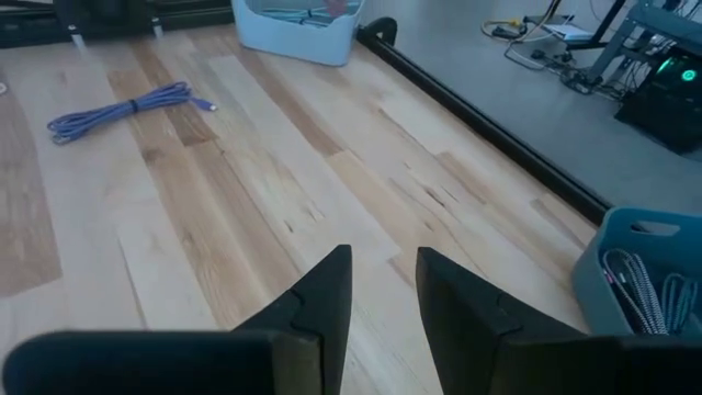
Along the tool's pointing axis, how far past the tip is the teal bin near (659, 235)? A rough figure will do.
21 centimetres.
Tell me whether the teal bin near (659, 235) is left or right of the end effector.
Right.
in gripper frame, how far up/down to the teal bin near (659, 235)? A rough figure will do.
10 centimetres down.
